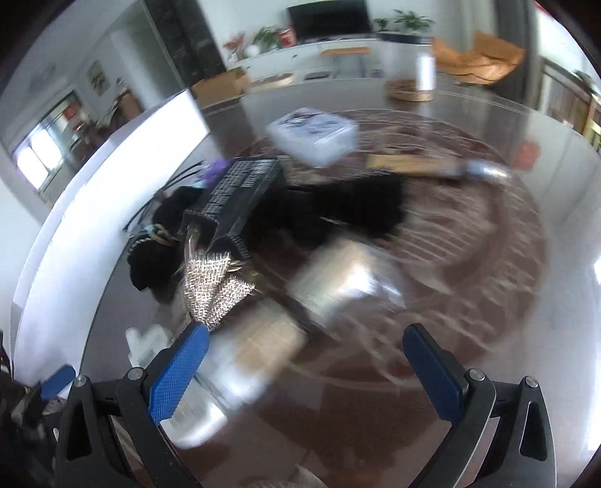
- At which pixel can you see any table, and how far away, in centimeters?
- (376, 432), 10 centimeters
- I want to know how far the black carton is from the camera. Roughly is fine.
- 17 centimeters
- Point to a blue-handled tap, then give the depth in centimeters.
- not in the image
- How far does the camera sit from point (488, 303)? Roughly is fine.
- 11 centimeters
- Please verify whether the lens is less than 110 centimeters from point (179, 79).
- no
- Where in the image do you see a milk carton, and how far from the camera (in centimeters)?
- not in view
